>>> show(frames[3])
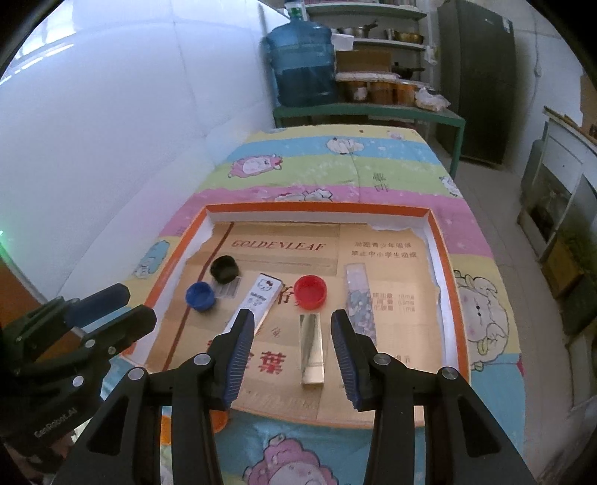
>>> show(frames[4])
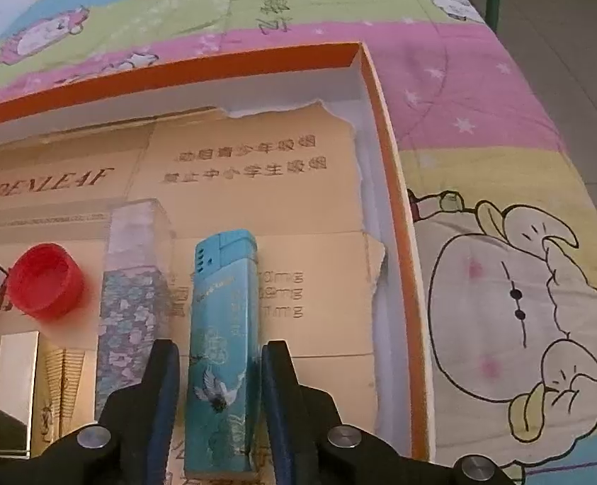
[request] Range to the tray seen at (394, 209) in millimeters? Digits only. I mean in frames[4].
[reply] 142
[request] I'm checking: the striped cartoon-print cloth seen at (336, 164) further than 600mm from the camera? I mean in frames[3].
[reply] No.
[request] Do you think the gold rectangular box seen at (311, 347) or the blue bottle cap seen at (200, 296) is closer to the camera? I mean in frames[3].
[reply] gold rectangular box
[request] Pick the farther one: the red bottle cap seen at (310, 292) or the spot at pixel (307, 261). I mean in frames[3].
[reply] spot at pixel (307, 261)
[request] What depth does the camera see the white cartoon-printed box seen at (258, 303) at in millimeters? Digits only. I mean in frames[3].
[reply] 206
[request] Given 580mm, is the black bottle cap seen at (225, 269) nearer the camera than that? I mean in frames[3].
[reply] Yes.
